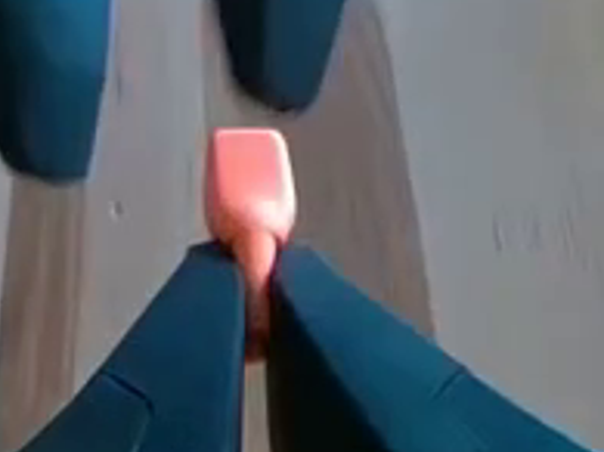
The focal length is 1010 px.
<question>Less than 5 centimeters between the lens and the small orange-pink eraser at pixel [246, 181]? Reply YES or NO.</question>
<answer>NO.</answer>
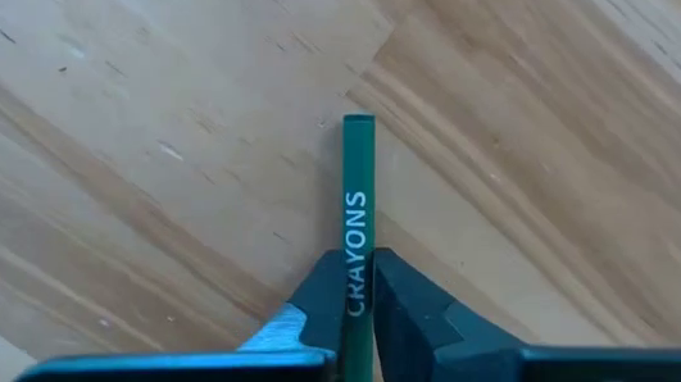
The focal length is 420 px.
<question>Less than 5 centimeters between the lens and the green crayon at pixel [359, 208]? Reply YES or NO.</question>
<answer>NO.</answer>
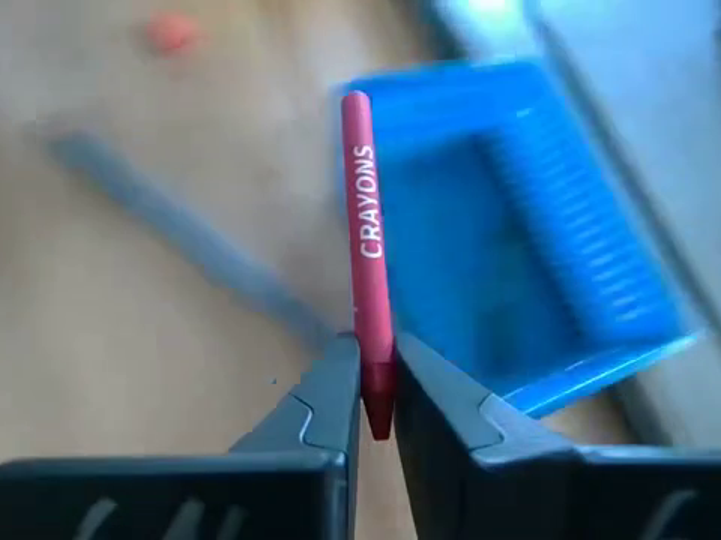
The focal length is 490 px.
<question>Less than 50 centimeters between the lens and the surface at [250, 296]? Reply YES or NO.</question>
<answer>YES.</answer>
